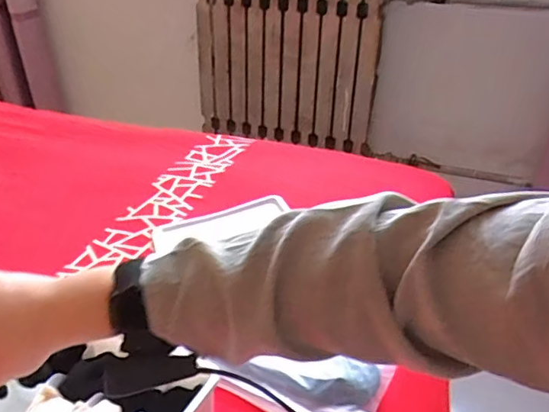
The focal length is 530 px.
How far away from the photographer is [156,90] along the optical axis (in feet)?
6.109

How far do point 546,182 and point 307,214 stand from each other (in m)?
1.691

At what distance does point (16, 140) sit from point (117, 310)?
36.78 inches

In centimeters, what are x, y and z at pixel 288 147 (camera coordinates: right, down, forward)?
(2.9, -11.8, 106.7)

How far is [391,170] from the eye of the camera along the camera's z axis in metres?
0.980

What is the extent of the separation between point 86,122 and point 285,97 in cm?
66.8

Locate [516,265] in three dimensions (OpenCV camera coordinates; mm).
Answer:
(130, 32, 283)

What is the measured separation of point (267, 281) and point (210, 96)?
1.489 meters

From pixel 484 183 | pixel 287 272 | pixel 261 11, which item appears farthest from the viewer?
pixel 484 183

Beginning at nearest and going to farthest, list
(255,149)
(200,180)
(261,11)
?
(200,180) → (255,149) → (261,11)

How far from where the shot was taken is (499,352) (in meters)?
0.301

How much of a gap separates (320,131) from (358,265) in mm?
1444

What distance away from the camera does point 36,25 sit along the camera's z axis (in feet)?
6.165

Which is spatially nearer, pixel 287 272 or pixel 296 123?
pixel 287 272

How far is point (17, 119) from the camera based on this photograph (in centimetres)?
124.7

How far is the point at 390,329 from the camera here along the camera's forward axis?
13.64 inches

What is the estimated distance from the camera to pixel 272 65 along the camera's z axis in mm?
1606

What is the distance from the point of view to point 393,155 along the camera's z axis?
71.96 inches

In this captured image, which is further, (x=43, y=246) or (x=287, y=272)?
(x=43, y=246)

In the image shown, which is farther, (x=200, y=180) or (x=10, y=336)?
(x=200, y=180)

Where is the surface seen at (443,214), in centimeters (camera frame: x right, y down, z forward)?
(10.4, 0.5, 32.4)

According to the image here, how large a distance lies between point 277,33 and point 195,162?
675mm

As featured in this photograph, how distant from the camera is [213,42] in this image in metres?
1.635
